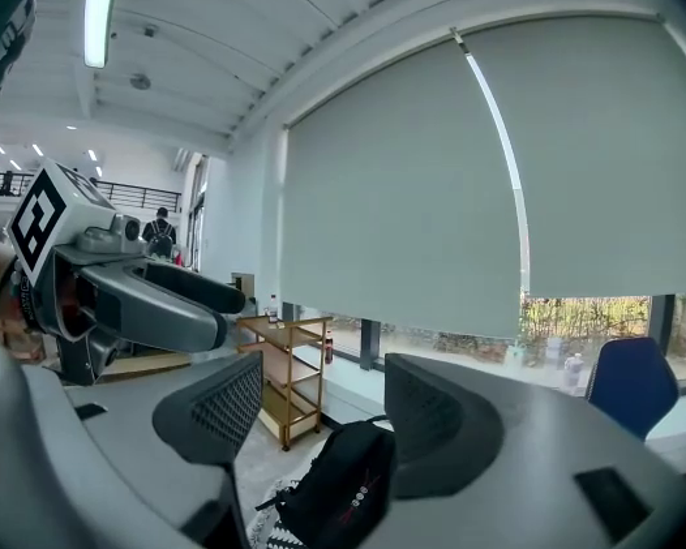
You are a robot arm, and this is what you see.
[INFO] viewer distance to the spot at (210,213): 2.81 meters
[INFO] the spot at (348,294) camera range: 1.40 meters
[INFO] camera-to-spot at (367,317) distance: 1.31 meters
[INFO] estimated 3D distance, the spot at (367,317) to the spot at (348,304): 0.17 meters
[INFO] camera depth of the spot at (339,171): 1.42 meters
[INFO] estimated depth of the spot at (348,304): 1.40 meters
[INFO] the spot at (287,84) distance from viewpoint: 1.35 meters
